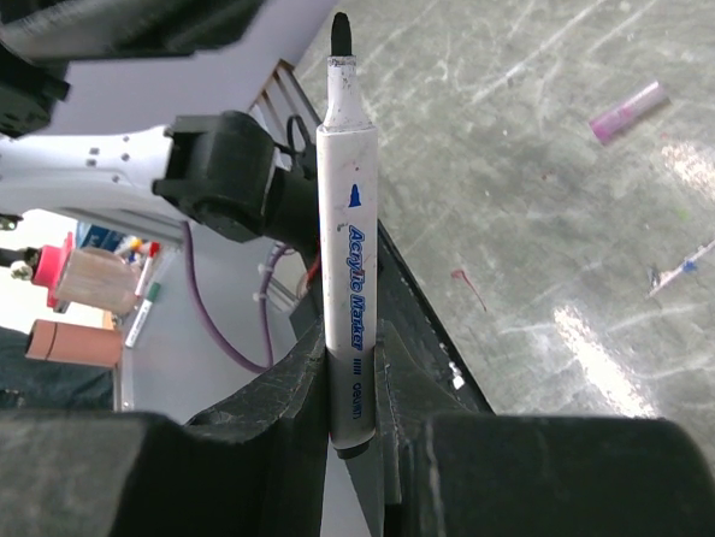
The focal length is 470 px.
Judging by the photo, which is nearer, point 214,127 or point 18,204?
point 214,127

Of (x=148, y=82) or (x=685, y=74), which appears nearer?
(x=685, y=74)

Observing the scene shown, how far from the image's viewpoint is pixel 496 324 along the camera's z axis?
0.291 meters

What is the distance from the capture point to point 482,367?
0.952ft

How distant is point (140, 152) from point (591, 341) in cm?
33.2

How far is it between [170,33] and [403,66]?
1.161ft

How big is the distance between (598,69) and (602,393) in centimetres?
19.2

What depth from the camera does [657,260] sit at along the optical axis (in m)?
0.231

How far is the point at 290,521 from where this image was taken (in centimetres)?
7.0

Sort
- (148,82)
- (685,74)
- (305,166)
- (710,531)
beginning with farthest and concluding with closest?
(148,82), (305,166), (685,74), (710,531)

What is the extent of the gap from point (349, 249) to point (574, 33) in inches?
11.25

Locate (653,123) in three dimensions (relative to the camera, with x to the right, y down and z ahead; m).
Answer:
(0.160, -0.079, 0.251)

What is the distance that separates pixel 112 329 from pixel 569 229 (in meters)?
0.815

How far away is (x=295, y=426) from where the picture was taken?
0.239ft

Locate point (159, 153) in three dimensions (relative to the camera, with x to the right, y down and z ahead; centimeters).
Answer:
(-14.7, -8.5, 35.5)

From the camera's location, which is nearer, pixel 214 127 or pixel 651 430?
pixel 651 430

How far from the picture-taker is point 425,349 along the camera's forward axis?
12.82 inches

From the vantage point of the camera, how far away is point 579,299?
256 millimetres

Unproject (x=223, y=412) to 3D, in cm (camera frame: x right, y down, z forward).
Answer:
(-2.2, 2.4, 7.8)

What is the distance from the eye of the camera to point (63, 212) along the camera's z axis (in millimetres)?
619

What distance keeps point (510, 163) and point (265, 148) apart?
0.184 m

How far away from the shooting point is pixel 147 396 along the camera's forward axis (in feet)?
2.223

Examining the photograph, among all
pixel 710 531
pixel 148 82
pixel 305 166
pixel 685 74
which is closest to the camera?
pixel 710 531
